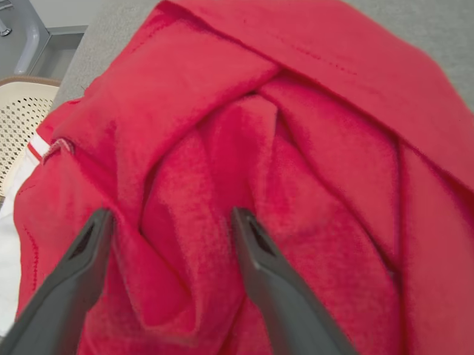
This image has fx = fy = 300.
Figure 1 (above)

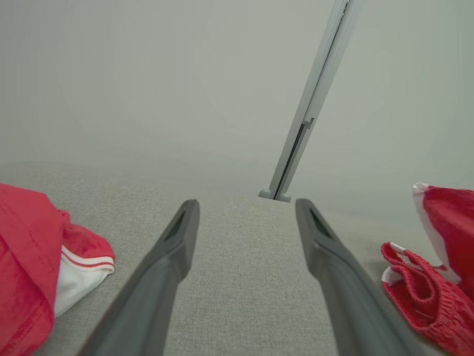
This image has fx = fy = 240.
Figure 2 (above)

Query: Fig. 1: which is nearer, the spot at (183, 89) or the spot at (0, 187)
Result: The spot at (183, 89).
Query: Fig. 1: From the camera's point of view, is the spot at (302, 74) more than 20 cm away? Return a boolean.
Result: False
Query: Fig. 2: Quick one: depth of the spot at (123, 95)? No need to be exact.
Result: About 66 cm.
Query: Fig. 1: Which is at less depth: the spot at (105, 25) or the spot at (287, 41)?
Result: The spot at (287, 41).
